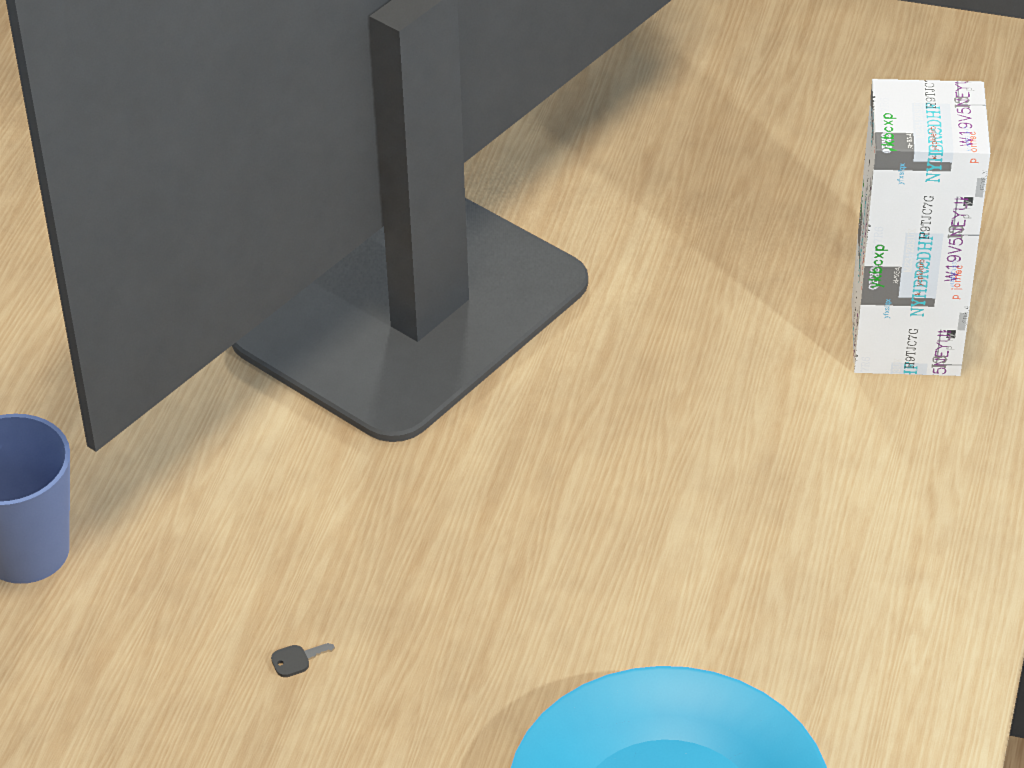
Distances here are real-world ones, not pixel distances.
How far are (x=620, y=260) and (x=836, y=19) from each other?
32.8 centimetres

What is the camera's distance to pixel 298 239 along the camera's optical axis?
1.804 metres

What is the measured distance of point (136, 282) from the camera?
168.7cm

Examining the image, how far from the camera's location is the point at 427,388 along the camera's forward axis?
189.8 cm

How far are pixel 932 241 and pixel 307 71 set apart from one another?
0.425 meters

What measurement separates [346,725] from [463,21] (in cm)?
47.3

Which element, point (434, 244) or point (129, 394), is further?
point (434, 244)

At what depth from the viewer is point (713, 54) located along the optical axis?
2164mm

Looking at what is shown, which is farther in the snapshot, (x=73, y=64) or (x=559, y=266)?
(x=559, y=266)

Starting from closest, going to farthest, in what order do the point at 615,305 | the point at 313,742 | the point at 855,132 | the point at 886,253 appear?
1. the point at 313,742
2. the point at 886,253
3. the point at 615,305
4. the point at 855,132

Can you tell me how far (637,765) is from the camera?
1.677 metres

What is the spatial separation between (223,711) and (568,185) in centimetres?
53.5

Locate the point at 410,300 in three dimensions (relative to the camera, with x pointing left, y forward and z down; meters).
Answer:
(0.069, 1.906, -0.057)

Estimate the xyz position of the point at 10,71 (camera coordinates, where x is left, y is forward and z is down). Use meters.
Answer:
(0.389, 2.165, -0.243)

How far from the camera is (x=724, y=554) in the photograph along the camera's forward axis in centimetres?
180.0

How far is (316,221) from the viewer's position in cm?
181.1

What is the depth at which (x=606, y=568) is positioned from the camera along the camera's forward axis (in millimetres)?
1793
